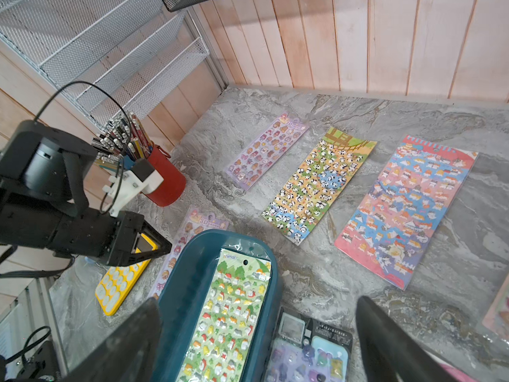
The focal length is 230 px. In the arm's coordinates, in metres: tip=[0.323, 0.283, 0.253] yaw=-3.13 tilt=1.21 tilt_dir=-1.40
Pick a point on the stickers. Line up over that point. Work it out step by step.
Stickers: at (228, 307)
Spot straight below the gripper: (340, 364)
Offset right in the image ≈ -0.152 m
Offset up in the image ≈ 0.069 m
Image right, in the arm's axes = (cos(yaw), sin(yaw)) = (cos(-3.13), sin(-3.13)) = (-1.000, -0.012)
Image up, in the arm's axes = (-sin(yaw), cos(yaw)) = (0.012, -1.000)
Move = offset right · image right + offset up · image up = -0.152 · (-1.000, -0.012) + 0.069 · (0.012, -1.000) = (0.153, -0.067) m
Target = tip + move = (0.323, 0.283) + (0.153, -0.067) = (0.476, 0.216) m
Length of the move = √(0.153² + (-0.067)²) = 0.167 m
Already lined up (within 0.02 m)? 0.167 ≥ 0.02, so no
